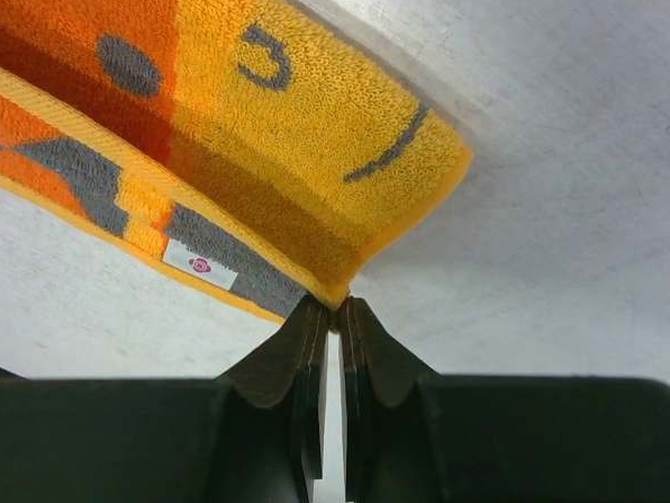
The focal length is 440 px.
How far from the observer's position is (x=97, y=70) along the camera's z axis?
129mm

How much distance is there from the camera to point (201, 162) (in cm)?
14.1

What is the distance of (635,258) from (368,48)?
0.11m

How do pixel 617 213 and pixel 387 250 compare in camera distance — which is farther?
pixel 387 250

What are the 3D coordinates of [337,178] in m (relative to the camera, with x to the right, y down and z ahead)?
(0.001, -0.023, 0.140)

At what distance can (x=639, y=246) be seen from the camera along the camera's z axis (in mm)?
142

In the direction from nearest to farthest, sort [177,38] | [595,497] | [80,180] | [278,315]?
[595,497] < [177,38] < [80,180] < [278,315]

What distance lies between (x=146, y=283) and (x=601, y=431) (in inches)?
7.96

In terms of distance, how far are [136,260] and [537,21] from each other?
173 millimetres

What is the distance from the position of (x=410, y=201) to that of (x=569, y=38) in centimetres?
6.0

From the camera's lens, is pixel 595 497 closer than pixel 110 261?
Yes

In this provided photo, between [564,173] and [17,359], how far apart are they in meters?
0.32

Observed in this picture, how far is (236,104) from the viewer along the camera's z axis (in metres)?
0.13

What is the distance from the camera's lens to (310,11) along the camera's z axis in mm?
114

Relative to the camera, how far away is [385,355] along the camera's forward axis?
90 mm

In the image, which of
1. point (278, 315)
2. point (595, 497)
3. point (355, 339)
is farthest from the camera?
point (278, 315)

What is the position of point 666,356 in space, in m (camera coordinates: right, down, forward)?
(0.129, 0.041, 0.171)

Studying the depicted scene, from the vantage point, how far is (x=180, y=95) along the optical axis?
5.15 inches

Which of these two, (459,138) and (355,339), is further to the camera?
(459,138)

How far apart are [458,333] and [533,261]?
4.7 centimetres

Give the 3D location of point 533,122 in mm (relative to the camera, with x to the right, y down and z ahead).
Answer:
(55, -36, 122)

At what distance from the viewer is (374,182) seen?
138 millimetres

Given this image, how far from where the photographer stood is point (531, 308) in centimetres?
16.8
